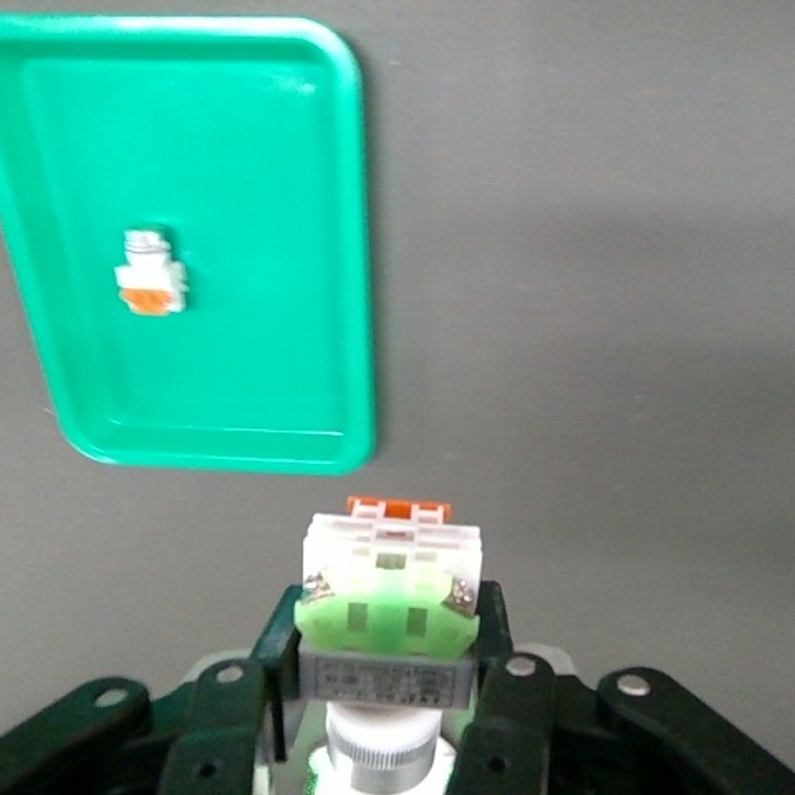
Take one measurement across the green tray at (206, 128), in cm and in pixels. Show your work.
Actual size ≈ 26.6 cm
Edges: (9, 248), (367, 238)
Size in the image = sqrt((367 - 9)^2 + (248 - 238)^2) = 358 px
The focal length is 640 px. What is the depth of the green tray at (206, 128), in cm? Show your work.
Distance = focal length * actual size / size in the image = 640 * 26.6 / 358 = 47.6 cm
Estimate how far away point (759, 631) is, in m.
0.614
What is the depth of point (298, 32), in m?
0.392
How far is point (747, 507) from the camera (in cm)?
55.2
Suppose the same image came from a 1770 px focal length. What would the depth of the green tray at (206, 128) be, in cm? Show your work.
Distance = focal length * actual size / size in the image = 1770 * 26.6 / 358 = 131.5 cm
